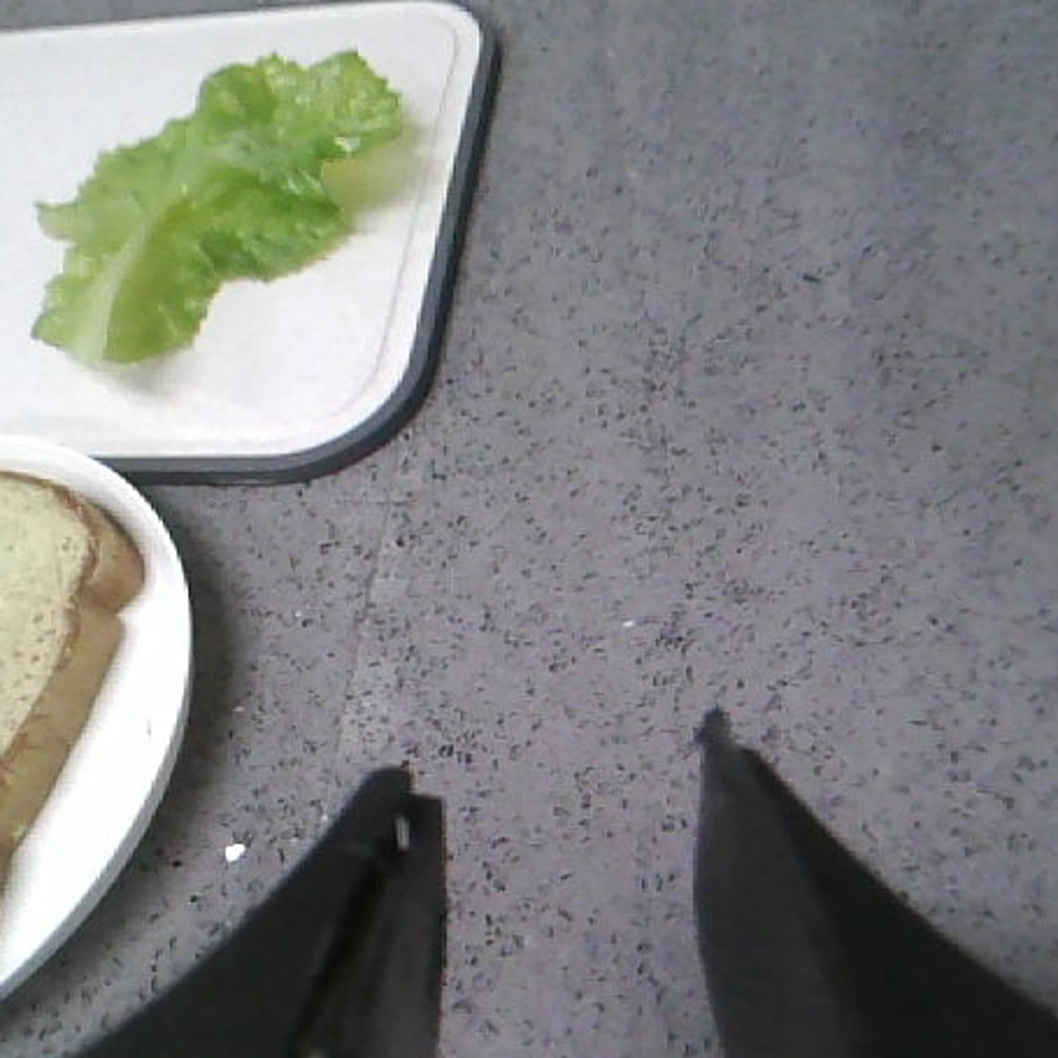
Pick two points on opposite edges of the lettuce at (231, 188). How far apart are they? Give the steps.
True span: about 14.5 cm
Edge pixels: (36, 333), (380, 79)
Span in the image = sqrt((380 - 36)^2 + (333 - 79)^2) = 428 px
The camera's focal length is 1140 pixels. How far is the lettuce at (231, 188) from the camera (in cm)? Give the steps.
Distance from the camera = focal length * true span / span in the image = 1140 * 14.5 / 428 = 38.6 cm
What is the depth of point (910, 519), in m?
0.303
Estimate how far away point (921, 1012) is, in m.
0.069
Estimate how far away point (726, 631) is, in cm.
29.3
